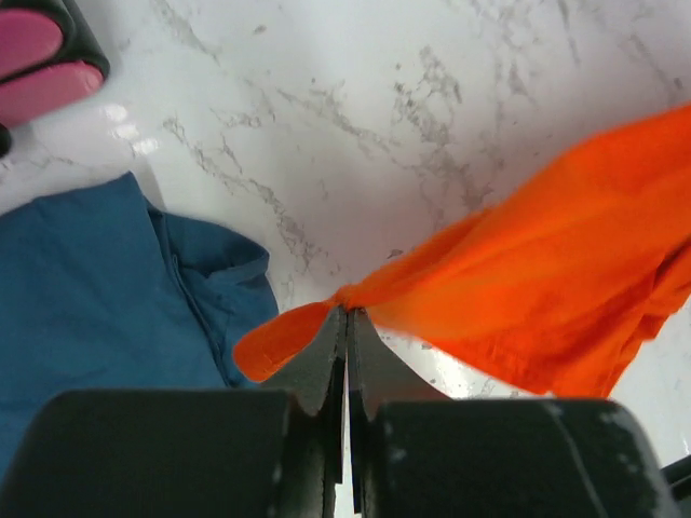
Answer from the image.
Input: Estimate how far the spot at x=448, y=173 lies from the spot at x=92, y=124 in the physical scene.
A. 55.2 centimeters B. 30.7 centimeters
Output: B
Input: Find out if the spot at x=192, y=37 is farther than 20 centimeters from the camera
A. Yes B. No
Output: A
Input: Find the depth of the spot at x=662, y=240.
A. 3.2 centimeters B. 13.5 centimeters C. 27.9 centimeters D. 6.5 centimeters
Output: C
Input: Tell which is farther away: the spot at x=283, y=350 or the spot at x=92, y=124.
A. the spot at x=92, y=124 B. the spot at x=283, y=350
Output: A
Input: how far is it the spot at x=662, y=240 to the spot at x=458, y=147
A. 12.3 centimeters B. 27.6 centimeters C. 18.5 centimeters D. 41.3 centimeters
Output: C
